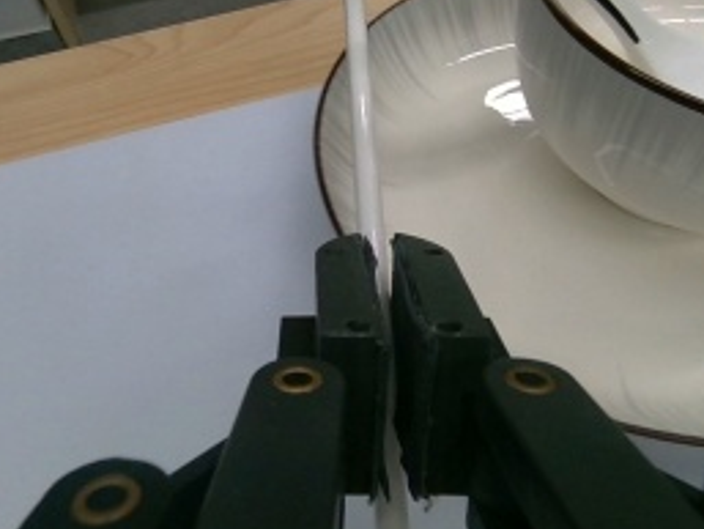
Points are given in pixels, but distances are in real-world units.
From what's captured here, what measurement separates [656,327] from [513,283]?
3.8 cm

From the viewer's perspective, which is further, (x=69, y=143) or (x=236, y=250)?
(x=69, y=143)

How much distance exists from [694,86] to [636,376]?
86mm

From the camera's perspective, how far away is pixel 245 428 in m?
0.062

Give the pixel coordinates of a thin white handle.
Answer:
(362, 102)

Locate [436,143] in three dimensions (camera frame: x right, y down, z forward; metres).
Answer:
(0.028, -0.040, 0.198)

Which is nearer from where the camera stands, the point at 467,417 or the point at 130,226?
the point at 467,417

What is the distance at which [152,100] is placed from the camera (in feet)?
0.849

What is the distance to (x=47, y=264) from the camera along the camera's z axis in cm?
18.5

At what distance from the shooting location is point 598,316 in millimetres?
163

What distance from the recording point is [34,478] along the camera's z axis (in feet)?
0.484

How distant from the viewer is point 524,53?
0.151 m

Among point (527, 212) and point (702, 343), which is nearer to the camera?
point (702, 343)

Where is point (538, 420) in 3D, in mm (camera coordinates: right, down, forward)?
(19, 16, 64)

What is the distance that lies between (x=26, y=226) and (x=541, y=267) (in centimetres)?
16.6

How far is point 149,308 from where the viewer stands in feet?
0.575

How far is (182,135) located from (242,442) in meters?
0.178

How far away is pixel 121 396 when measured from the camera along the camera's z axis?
0.525 ft
